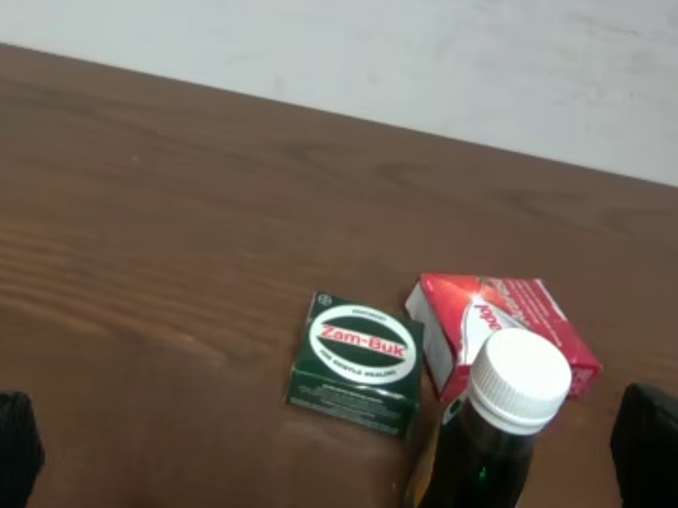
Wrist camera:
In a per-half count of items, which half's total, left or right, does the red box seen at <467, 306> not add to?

left

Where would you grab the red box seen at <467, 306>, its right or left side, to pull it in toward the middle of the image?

left

